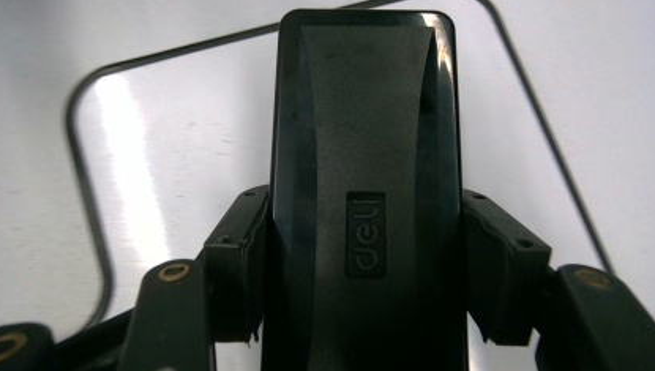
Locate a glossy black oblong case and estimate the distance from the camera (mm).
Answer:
[366, 153], 79 mm

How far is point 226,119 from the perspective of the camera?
0.117m

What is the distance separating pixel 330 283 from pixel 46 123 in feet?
0.361

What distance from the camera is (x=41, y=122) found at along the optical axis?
11.3 centimetres

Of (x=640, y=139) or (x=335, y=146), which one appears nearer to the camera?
(x=335, y=146)

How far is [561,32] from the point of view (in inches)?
5.61

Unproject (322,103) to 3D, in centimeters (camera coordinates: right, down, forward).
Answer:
(-0.1, -1.9, 8.1)

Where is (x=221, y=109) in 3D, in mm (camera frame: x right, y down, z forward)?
(-36, -26, 118)

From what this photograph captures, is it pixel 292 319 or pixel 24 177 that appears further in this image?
pixel 24 177

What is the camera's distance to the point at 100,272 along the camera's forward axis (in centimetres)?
10.7

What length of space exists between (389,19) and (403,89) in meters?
0.018

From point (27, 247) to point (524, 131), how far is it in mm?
175

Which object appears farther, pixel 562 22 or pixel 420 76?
pixel 562 22

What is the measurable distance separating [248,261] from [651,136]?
16.8 cm

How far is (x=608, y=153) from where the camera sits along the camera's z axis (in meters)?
0.136

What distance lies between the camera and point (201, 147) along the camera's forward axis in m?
0.115

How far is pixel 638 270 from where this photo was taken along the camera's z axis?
129 mm

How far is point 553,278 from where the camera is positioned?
0.061m
